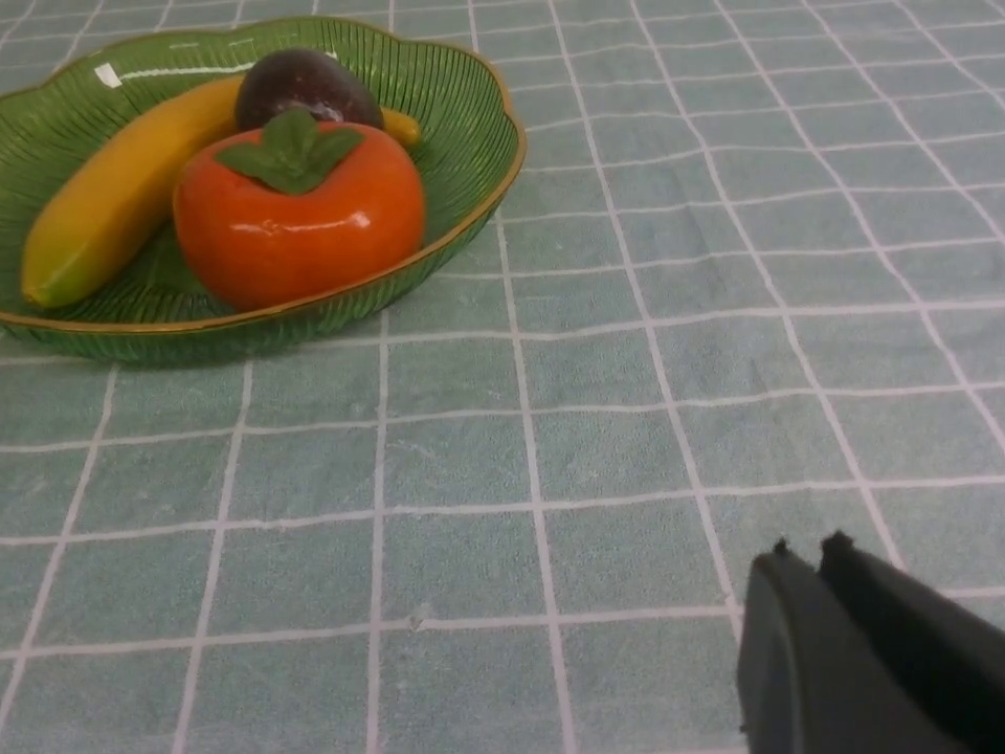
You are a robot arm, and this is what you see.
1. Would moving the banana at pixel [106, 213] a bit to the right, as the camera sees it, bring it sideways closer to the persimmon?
yes
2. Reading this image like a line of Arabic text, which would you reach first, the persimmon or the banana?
the persimmon
